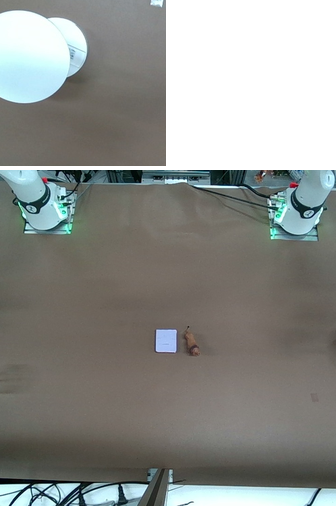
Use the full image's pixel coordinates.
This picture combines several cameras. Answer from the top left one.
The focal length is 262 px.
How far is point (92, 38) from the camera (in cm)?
53.4
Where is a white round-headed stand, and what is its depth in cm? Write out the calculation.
Position in the image: (20, 57)
Edges: (19, 102), (37, 14)
Size in the image = sqrt((37 - 19)**2 + (102 - 14)**2) = 90 px
True size ~ 11.5 cm
Distance from the camera = focal length * true size / size in the image = 262 * 11.5 / 90 = 33.5 cm
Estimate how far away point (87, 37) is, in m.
0.533
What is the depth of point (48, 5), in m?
0.516
